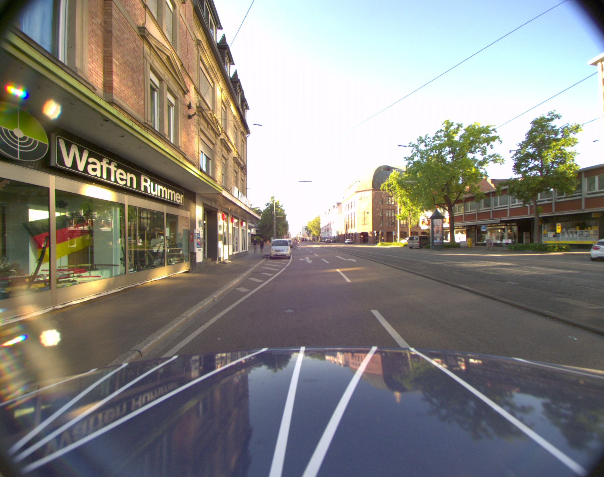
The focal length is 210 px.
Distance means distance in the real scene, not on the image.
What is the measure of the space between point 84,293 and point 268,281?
205 inches

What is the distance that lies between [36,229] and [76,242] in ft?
3.05

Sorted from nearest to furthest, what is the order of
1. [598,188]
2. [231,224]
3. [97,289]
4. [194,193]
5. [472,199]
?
[97,289] → [194,193] → [231,224] → [598,188] → [472,199]

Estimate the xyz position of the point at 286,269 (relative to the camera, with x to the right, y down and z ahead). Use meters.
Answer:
(-0.87, 1.56, 11.43)

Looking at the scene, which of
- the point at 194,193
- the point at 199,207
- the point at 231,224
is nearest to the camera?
the point at 194,193

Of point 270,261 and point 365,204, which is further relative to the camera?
point 365,204

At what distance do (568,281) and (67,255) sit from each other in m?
14.5

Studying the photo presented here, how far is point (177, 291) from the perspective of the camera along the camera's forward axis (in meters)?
6.63

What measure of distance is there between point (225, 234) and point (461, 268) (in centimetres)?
1401

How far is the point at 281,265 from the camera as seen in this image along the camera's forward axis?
13.6m

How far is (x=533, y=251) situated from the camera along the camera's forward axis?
20078 millimetres

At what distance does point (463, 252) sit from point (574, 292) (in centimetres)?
2065

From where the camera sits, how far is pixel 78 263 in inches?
213

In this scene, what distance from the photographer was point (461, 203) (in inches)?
1384

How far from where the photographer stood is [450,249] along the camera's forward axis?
2774 cm

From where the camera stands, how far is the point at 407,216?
42.8 metres

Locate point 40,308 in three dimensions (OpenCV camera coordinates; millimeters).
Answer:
(-4725, 1216, 3809)

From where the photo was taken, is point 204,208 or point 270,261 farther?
point 270,261

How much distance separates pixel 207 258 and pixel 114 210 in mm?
7407

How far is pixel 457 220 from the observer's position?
1408 inches

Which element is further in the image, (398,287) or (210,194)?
(210,194)

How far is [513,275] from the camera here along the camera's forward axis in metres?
8.19

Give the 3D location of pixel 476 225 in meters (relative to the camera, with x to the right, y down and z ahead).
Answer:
(28.10, -2.42, 34.30)
